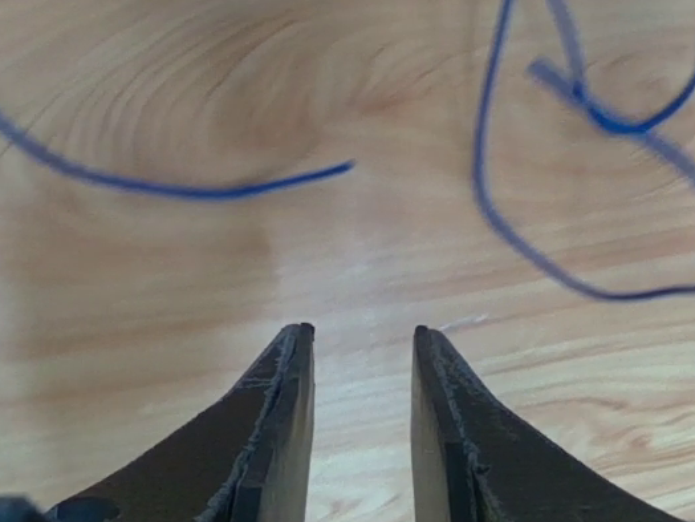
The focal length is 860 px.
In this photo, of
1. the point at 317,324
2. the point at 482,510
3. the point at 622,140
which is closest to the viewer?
the point at 482,510

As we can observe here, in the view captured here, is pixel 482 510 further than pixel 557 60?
No

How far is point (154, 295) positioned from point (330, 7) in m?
0.072

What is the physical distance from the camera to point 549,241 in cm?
21.3

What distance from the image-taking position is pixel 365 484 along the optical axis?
0.204 metres

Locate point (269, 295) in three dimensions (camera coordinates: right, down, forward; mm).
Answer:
(-17, 8, 190)

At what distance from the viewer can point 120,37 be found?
171 millimetres

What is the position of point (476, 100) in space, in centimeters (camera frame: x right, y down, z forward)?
(3.0, -3.8, 20.0)

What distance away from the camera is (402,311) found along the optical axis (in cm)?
20.1

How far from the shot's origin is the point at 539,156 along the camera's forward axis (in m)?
0.209

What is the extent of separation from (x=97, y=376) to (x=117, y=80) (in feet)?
0.198

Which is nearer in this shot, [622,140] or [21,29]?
[21,29]

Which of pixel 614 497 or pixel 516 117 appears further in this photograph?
pixel 516 117

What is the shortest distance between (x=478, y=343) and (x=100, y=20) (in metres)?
0.113

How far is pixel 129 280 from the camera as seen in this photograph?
0.178m

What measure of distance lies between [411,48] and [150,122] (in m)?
0.061

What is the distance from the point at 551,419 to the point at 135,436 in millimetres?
104

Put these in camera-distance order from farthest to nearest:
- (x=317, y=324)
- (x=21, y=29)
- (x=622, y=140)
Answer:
(x=622, y=140), (x=317, y=324), (x=21, y=29)

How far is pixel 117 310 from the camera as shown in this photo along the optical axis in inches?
7.01

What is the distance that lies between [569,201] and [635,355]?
48 millimetres

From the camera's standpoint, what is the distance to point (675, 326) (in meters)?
0.231

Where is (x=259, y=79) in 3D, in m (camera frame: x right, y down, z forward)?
(-0.019, -0.038, 0.182)

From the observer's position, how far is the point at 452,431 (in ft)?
0.318
